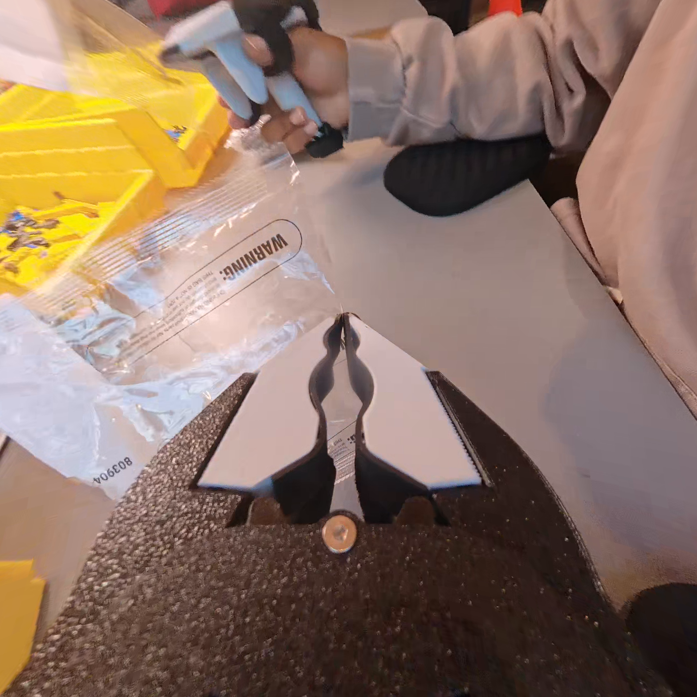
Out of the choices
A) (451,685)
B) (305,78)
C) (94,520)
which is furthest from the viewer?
(305,78)

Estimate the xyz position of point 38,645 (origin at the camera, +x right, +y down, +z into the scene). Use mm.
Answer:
(-189, 181, 178)

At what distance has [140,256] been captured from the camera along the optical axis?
137 millimetres

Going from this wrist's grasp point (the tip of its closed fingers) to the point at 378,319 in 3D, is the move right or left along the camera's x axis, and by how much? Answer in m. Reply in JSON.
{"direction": "right", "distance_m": 0.027}

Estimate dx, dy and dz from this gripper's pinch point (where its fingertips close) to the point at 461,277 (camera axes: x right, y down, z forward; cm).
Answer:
(10.6, -5.2, 12.2)

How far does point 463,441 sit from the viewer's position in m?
0.07

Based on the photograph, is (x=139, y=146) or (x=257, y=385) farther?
(x=139, y=146)

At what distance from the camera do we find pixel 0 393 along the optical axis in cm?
15.2

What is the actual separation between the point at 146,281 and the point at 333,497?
168mm

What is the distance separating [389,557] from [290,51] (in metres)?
0.36

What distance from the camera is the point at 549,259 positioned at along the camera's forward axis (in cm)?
26.9

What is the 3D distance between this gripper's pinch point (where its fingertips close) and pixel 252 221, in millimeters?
64

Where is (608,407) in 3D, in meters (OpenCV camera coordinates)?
(0.178, 0.041, 0.200)

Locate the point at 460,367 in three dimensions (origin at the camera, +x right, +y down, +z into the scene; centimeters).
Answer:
(8.8, 1.5, 23.0)

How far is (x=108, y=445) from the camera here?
169mm

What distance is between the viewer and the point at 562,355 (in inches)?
8.77

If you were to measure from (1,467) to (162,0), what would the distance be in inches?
39.36

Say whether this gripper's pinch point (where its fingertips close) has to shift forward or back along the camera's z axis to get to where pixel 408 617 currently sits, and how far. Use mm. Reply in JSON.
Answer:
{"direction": "back", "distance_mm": 110}

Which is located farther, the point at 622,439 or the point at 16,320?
the point at 622,439

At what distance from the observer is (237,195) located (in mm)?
127

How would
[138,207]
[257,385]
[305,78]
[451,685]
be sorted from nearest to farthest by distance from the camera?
[451,685] → [257,385] → [305,78] → [138,207]

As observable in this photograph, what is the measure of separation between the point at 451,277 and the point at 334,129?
21.4 cm

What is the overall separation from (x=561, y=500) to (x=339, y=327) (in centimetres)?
17.4

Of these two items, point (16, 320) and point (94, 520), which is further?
point (94, 520)

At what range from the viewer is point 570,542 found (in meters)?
0.06

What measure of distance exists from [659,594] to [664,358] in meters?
0.14

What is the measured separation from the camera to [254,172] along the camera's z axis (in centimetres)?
12.0
